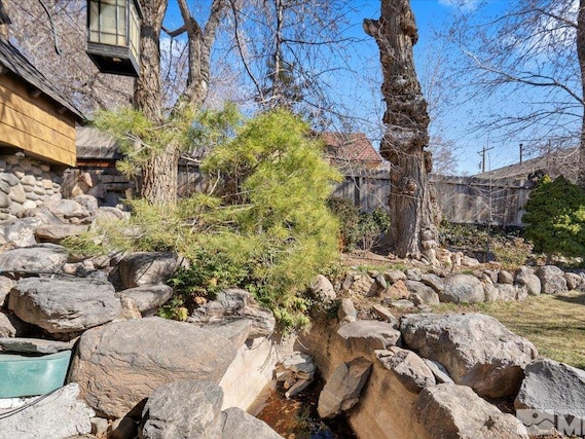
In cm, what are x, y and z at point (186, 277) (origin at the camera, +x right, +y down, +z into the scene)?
(-112, 61, 331)

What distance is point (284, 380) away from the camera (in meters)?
3.80

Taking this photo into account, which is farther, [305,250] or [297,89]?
[297,89]

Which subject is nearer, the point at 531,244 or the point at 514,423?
the point at 514,423

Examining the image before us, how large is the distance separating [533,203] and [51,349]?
300 inches

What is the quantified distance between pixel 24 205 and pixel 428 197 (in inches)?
260

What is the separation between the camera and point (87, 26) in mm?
2215

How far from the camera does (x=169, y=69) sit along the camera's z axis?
8.44 meters

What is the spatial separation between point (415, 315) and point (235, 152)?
2588 millimetres

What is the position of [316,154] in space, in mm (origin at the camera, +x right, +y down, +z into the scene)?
(266, -723, 3467)

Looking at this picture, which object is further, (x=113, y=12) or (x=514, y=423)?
(x=113, y=12)

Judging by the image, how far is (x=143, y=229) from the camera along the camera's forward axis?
10.2 feet

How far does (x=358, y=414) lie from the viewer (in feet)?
9.80

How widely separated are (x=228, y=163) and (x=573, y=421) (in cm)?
349

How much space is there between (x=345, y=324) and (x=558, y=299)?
3.89m

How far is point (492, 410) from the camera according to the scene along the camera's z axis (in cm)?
199

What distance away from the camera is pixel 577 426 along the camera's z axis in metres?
1.96

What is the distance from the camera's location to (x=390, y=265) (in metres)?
5.12

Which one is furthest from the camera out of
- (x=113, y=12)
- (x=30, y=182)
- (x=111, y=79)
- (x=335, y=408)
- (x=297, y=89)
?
(x=111, y=79)

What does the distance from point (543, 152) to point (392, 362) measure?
6186 millimetres

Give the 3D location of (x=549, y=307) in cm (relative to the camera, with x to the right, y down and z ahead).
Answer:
(378, 130, 455)

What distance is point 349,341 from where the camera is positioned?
329 cm

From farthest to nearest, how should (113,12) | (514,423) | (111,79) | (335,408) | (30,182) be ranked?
(111,79), (30,182), (335,408), (113,12), (514,423)
